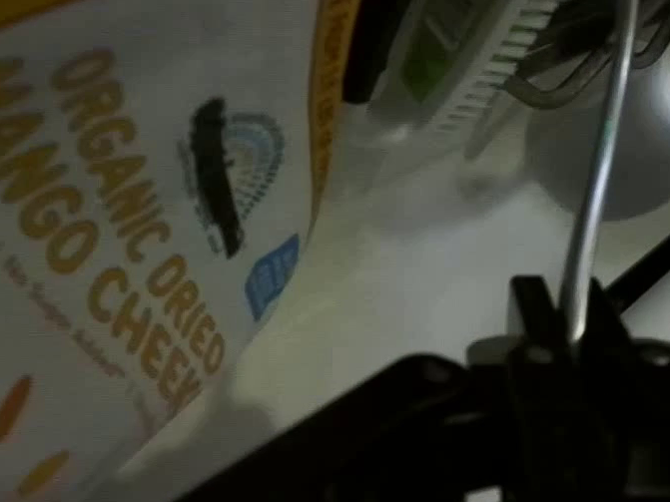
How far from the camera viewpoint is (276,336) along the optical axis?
1.040ft

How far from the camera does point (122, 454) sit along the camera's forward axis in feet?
0.520

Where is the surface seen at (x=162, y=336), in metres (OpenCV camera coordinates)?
(-0.036, 0.018, 0.162)

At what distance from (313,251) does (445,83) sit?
0.355 ft

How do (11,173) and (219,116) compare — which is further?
(219,116)

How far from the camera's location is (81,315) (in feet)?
0.457

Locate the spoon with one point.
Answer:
(611,124)

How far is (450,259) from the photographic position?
14.91 inches

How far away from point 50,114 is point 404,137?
16.7 centimetres

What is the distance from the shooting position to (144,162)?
0.135 m

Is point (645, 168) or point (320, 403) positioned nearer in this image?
point (320, 403)

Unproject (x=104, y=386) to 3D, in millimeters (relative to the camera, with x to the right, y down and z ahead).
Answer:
(-44, 26, 148)

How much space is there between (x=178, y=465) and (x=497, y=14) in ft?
0.649

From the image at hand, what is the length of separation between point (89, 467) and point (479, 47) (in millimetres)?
167

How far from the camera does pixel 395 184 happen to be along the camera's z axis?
356 millimetres

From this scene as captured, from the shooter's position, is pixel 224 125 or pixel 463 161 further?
pixel 463 161

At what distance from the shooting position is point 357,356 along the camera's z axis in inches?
13.05

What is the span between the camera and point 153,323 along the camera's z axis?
15.8 centimetres
